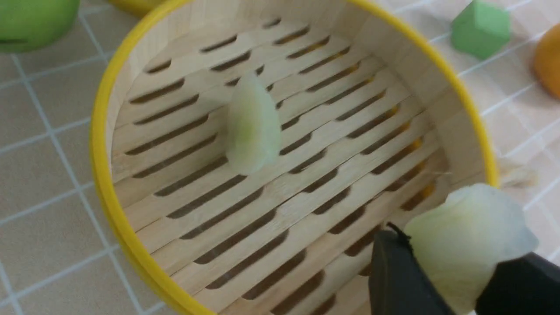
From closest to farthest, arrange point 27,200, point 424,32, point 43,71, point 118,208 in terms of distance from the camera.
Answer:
point 118,208, point 27,200, point 43,71, point 424,32

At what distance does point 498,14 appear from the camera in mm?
337

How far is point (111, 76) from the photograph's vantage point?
0.19 metres

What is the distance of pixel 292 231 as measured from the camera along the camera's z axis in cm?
21.7

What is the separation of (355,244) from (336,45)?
140 millimetres

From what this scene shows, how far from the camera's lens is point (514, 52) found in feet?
1.23

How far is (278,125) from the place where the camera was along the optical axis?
0.777ft

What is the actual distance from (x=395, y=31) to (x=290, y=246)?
6.29 inches

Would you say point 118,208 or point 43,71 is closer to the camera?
point 118,208

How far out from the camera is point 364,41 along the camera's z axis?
28.0cm

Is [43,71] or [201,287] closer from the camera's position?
[201,287]

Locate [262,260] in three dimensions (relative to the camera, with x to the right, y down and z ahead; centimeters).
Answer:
(-1.0, 5.1, 20.6)

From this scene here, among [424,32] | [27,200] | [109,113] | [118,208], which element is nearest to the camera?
[118,208]

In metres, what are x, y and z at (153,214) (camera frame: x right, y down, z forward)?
(-0.066, 0.026, 0.202)

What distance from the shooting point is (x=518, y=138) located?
33.5 centimetres

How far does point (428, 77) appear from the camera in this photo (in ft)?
0.87

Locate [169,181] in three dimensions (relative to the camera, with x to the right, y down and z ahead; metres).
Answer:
(-0.060, 0.010, 0.211)

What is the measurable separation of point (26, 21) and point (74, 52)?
0.04 meters

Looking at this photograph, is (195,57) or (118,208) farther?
(195,57)

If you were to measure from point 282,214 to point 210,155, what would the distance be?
0.05 metres

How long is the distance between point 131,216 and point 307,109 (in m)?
0.12

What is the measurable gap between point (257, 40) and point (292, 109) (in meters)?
0.06

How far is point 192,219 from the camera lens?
20.6cm
